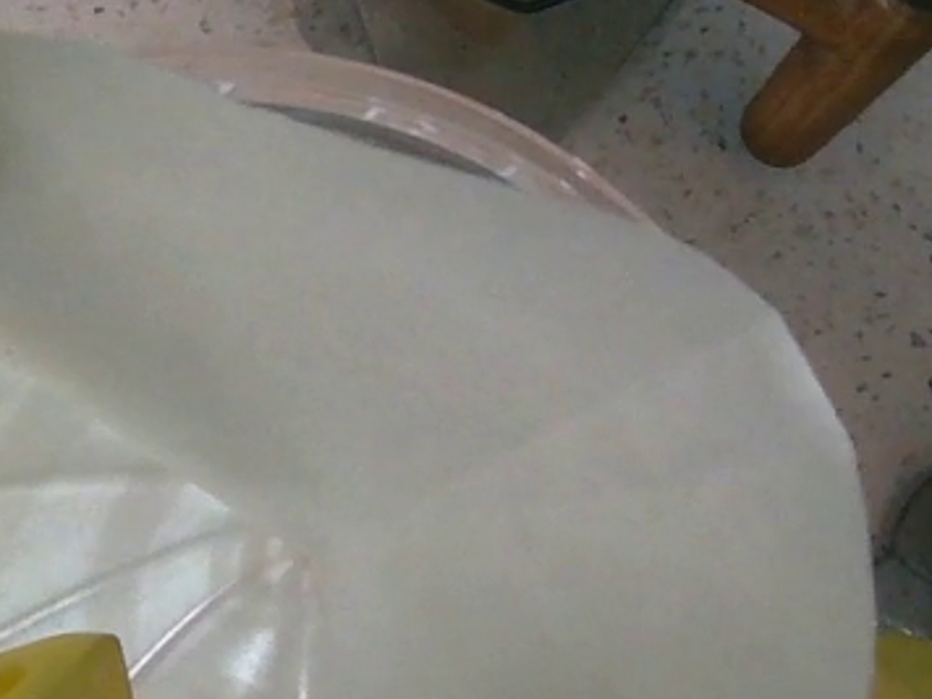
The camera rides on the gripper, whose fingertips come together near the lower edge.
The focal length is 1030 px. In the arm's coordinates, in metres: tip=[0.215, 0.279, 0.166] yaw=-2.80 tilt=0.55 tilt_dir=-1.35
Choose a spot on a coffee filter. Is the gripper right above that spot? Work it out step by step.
Coffee filter: pixel (480, 527)
Spot straight below the gripper: (474, 684)
Offset right in the picture ≈ -0.001 m
Offset up in the picture ≈ 0.017 m
Picture right, in the arm's axes = (cos(yaw), sin(yaw)) = (cos(-2.80), sin(-2.80)) = (-0.942, -0.335)
Picture up, in the arm's axes = (-sin(yaw), cos(yaw)) = (0.335, -0.942)
Move = offset right × picture right + offset up × picture up = -0.001 × (-0.942, -0.335) + 0.017 × (0.335, -0.942) = (0.007, -0.016) m
New position = tip + move = (0.215, 0.279) + (0.007, -0.016) = (0.222, 0.263) m
Distance to move = √(0.007² + (-0.016)²) = 0.017 m
Lined up (within 0.02 m)? 0.017 < 0.02, so yes
